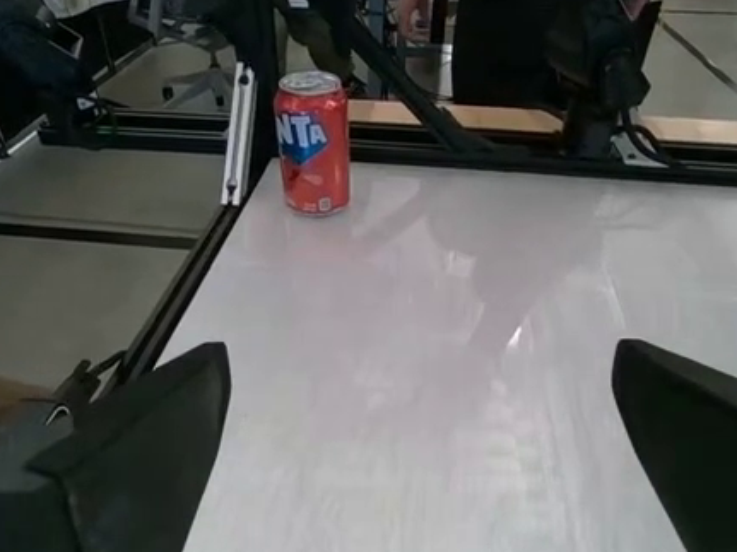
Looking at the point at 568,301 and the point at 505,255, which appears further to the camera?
the point at 505,255

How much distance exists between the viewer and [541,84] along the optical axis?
3.160 feet

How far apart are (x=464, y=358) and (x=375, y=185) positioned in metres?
0.255

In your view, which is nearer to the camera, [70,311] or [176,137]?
[176,137]

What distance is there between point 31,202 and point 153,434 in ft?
7.942

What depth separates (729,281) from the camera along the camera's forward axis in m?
0.468

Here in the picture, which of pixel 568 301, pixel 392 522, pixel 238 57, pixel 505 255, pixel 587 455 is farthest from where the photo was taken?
pixel 238 57

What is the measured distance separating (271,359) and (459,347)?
0.136 metres

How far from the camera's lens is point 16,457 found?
6.3 cm

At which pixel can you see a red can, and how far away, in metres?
(312, 142), 0.489 metres

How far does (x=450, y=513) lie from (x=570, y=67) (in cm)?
44.0

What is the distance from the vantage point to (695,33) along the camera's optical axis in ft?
12.437

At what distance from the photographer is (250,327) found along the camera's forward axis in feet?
1.385

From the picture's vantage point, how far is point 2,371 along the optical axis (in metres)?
1.447

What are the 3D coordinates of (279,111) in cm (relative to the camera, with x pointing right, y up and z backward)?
(-7.7, 14.3, -48.4)

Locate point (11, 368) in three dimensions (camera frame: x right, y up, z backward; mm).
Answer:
(-942, -244, -1458)

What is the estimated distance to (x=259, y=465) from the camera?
32.9 centimetres

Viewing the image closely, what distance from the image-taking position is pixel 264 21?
0.551m
